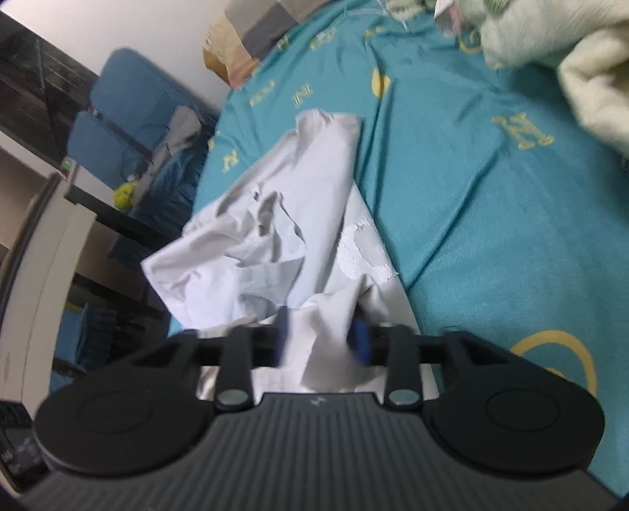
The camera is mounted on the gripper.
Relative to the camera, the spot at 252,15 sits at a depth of 26.3 inches.
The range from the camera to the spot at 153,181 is 36.9 inches.
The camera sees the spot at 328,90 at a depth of 15.7 inches.
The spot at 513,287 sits 5.9 inches from the camera.
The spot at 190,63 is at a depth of 38.4 inches.
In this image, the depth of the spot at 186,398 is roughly 2.1 inches.
